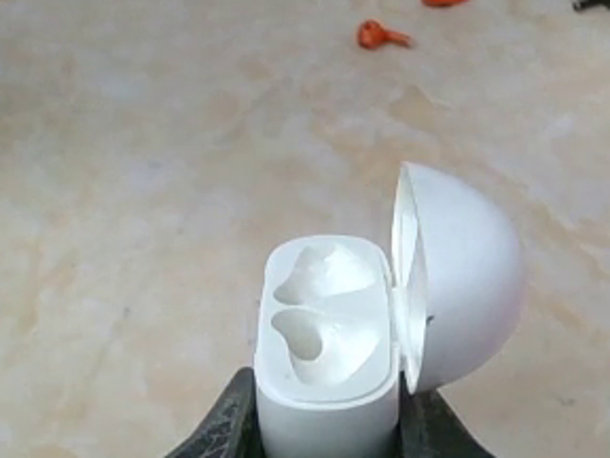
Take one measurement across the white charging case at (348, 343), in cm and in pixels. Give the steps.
Physical size ≈ 4.7 cm
Edge pixels: (262, 446), (477, 192)
Apparent size = √((477 - 262)² + (446 - 192)²) = 333 px
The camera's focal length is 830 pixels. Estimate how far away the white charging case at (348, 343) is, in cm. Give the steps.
Distance from the camera = focal length × physical size / apparent size = 830 × 4.7 / 333 = 11.7 cm
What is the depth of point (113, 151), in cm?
44.1
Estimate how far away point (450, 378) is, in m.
0.116
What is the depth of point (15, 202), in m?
0.422
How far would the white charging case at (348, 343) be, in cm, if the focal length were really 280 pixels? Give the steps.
Distance from the camera = focal length × physical size / apparent size = 280 × 4.7 / 333 = 4.0 cm
